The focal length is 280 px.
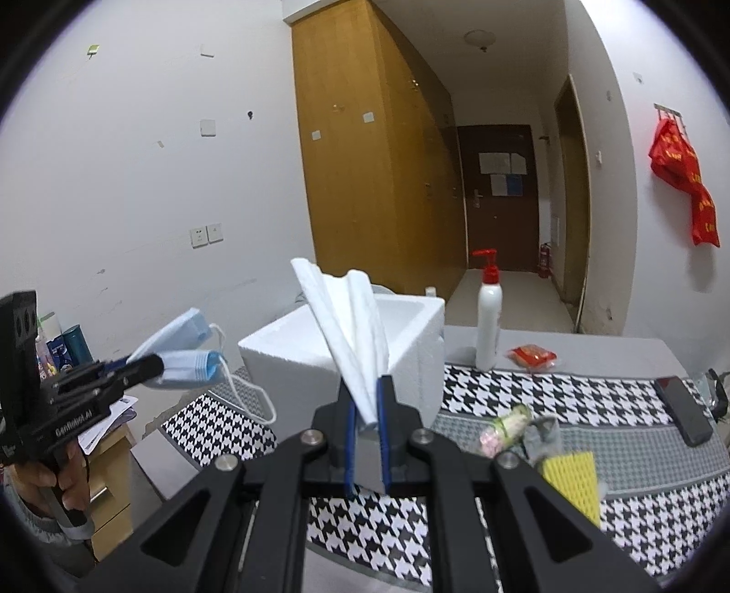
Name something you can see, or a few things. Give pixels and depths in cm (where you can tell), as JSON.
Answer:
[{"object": "sponge", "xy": [570, 479], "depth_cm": 16.8}, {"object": "red packet", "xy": [532, 356], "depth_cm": 41.6}, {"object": "foam box", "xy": [292, 361], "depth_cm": 23.3}, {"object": "white pump bottle", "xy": [488, 319], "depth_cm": 40.6}, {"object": "folded white tissue", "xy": [351, 329], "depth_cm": 13.8}, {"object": "black phone", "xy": [685, 411]}]

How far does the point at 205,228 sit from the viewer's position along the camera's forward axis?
1082mm

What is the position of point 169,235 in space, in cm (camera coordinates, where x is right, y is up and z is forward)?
(-81.8, 31.3, 92.6)

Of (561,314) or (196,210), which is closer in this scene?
(196,210)

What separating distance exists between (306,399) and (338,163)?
5.120 ft

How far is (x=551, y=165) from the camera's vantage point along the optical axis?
2.49m

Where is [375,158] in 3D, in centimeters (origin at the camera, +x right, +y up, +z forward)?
(5.2, 83.6, 137.3)

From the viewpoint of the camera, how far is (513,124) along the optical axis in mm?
2721

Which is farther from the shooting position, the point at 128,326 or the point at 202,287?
the point at 202,287

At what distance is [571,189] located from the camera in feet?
6.31

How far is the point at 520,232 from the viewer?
129.57 inches

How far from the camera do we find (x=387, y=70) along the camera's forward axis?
3.973 ft

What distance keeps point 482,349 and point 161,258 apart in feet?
3.83

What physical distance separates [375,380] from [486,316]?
34.1 cm

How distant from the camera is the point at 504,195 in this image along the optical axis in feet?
10.53

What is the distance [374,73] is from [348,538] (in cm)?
181.2

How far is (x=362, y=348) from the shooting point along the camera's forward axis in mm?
128

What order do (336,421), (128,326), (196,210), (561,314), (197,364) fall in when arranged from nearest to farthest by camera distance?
(336,421) → (197,364) → (128,326) → (196,210) → (561,314)
